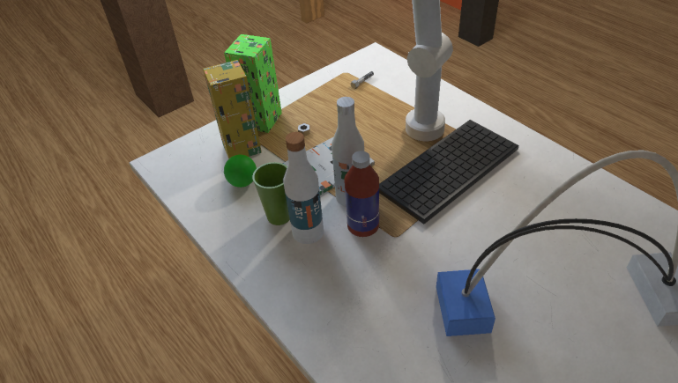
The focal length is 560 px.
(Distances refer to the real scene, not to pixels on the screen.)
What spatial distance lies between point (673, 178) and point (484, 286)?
1.025ft

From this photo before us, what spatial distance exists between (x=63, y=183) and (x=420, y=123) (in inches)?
66.51

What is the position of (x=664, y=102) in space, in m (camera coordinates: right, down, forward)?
(1.438, -0.394, 2.447)

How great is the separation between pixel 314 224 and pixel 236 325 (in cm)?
89.0

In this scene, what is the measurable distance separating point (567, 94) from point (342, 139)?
6.197 ft

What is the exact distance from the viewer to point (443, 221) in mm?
1056

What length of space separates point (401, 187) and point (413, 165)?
0.220 ft

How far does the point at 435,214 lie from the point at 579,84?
186.5 centimetres

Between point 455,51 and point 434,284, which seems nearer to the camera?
point 434,284

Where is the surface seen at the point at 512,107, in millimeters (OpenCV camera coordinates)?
(776, -374, 2478)

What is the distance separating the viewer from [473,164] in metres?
1.14

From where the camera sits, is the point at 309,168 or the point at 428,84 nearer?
the point at 309,168

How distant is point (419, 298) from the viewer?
93.7cm

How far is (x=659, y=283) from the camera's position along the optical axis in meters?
0.89

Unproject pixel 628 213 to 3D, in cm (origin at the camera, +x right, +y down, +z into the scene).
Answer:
(54.5, 4.2, 104.5)

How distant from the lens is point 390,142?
122.4cm

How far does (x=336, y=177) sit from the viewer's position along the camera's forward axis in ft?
3.45

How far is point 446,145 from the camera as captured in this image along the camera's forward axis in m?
1.18

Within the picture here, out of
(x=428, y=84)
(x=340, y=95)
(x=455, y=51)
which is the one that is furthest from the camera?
(x=455, y=51)

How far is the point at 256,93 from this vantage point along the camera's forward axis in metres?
1.20

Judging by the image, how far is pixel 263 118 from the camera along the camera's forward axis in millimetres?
1241

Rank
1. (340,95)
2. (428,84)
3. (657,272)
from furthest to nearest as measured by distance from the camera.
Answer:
(340,95) > (428,84) > (657,272)
